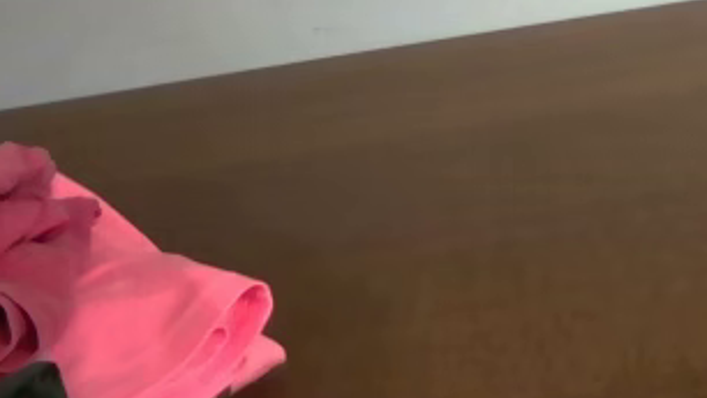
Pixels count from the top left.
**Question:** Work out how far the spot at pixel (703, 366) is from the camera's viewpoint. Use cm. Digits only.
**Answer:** 29.7

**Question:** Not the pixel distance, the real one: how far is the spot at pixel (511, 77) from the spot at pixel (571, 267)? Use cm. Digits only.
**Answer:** 21.7

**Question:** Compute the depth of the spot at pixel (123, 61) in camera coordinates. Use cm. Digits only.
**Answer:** 63.7

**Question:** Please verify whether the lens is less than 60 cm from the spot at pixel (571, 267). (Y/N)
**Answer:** Y

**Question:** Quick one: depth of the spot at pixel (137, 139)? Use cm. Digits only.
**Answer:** 56.7

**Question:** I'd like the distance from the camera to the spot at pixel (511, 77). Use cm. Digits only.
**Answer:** 54.1

